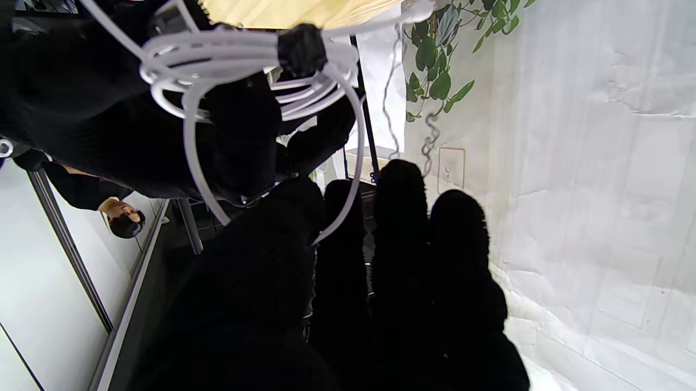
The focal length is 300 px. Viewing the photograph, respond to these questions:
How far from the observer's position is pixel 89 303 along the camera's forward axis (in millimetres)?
2685

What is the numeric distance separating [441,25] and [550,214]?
1.644ft

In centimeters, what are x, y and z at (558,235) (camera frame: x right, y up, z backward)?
(39.6, -5.0, -53.7)

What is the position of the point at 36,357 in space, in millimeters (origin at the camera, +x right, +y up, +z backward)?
(-2090, -1021, -1985)

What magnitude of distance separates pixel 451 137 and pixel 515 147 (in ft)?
0.572

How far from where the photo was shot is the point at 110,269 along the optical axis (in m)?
3.222

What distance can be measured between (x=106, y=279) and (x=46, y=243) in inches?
36.54

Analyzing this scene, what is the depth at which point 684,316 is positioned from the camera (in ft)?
1.301

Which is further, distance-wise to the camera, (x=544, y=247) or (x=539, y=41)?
(x=544, y=247)

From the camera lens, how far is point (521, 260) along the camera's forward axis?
2.015ft

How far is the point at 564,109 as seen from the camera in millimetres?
500

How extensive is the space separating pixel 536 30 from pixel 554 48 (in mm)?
50

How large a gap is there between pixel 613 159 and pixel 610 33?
185 millimetres

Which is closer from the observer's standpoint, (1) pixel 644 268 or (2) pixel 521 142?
(1) pixel 644 268

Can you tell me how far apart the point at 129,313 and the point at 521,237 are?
13.085ft

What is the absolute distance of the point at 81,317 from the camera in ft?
8.362

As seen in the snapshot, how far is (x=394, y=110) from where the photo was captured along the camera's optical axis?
3.054 feet

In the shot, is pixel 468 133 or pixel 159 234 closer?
pixel 468 133

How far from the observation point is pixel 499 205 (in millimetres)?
646

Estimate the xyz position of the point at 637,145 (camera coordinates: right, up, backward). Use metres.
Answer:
(0.425, 0.089, -0.419)

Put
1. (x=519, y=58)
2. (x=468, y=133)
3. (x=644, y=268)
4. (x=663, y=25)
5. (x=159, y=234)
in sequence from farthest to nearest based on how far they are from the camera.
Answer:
(x=159, y=234) → (x=468, y=133) → (x=519, y=58) → (x=644, y=268) → (x=663, y=25)

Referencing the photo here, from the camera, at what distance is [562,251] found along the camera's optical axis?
535 millimetres

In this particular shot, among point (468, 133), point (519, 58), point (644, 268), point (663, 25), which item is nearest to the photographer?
point (663, 25)
